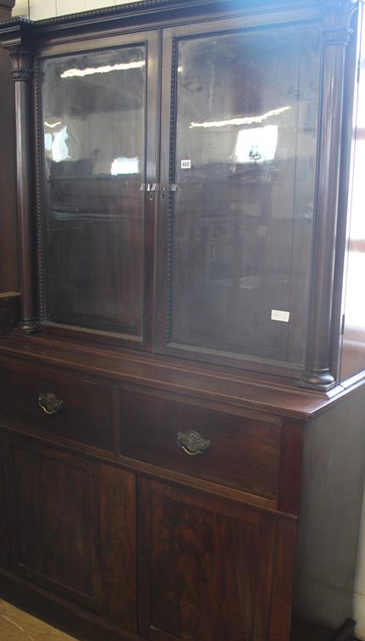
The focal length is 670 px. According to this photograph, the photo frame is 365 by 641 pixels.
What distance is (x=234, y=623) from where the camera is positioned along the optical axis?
1.74m

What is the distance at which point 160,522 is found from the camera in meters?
1.84

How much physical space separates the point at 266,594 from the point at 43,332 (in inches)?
43.6

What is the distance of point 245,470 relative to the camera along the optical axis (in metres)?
1.63

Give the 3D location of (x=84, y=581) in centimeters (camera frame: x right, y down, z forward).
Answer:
(-31, 82, 208)

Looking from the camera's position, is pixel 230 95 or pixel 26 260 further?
pixel 26 260

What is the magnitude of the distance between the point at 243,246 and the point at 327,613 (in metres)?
1.07

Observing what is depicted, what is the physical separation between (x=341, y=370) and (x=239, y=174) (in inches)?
22.3

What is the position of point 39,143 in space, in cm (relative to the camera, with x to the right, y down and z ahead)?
(-46, -56, 215)

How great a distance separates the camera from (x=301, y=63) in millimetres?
1590

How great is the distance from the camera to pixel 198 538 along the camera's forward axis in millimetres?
1772

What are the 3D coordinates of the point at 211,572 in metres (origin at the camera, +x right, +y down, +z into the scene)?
(0.08, 0.68, 1.76)

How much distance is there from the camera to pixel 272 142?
165cm

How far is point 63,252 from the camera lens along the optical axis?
215 centimetres

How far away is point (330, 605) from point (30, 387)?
111 cm

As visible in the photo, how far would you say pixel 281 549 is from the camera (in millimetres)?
1612

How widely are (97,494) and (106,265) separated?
689mm

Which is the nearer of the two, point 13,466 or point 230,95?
point 230,95

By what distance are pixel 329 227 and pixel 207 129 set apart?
1.46ft

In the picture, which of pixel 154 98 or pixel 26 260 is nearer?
pixel 154 98

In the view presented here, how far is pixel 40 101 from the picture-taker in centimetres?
212
